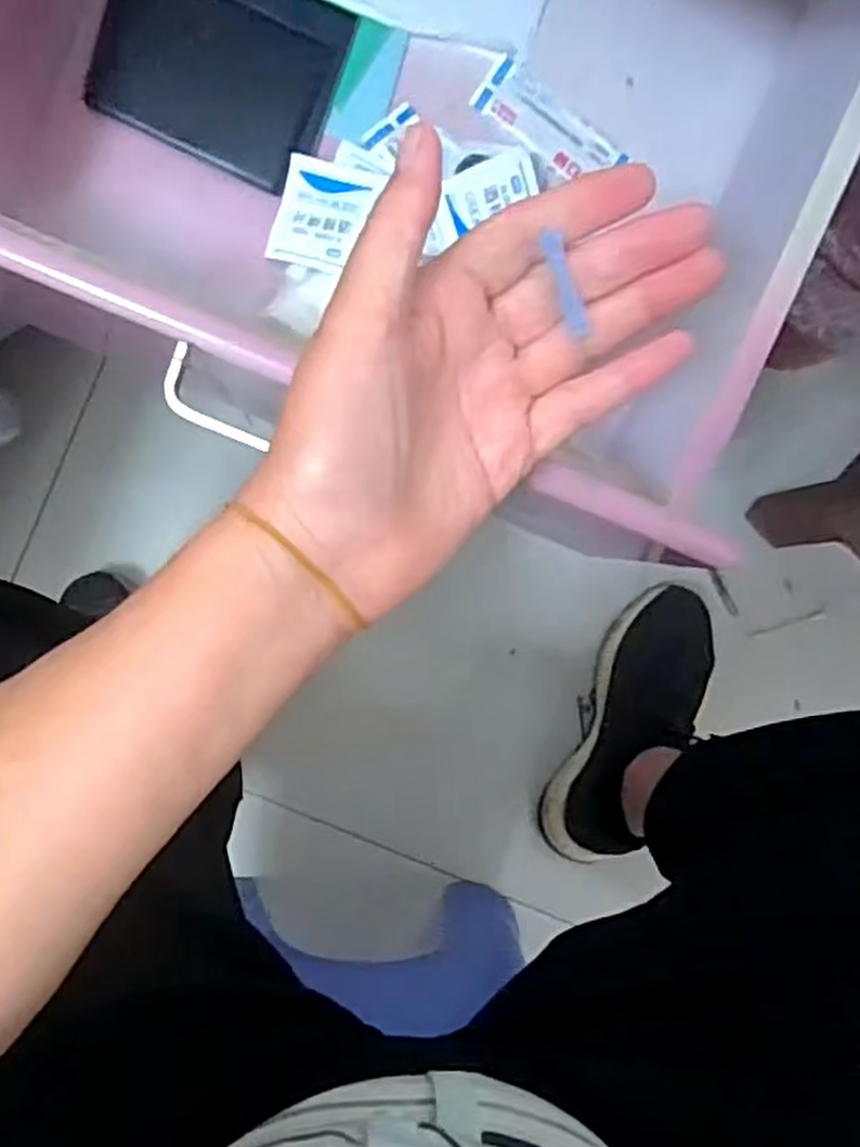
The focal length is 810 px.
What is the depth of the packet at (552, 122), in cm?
40.2
